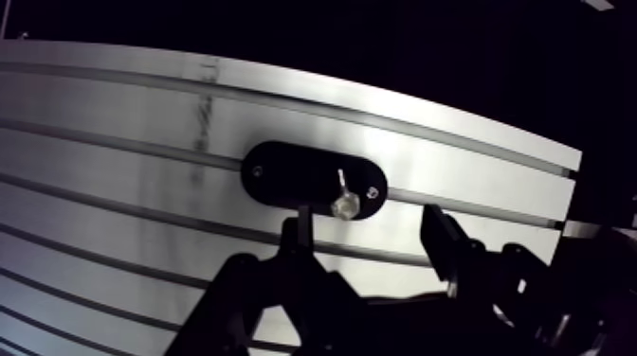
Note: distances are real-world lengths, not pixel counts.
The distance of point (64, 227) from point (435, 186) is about 30.6 centimeters.
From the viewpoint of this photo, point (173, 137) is 25.0 centimeters away.
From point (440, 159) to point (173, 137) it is 19.8 centimeters.
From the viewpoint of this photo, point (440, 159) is 26.3 centimeters away.
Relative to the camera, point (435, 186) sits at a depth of 26.8 centimeters.
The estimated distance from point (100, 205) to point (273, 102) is 16.2 centimeters.
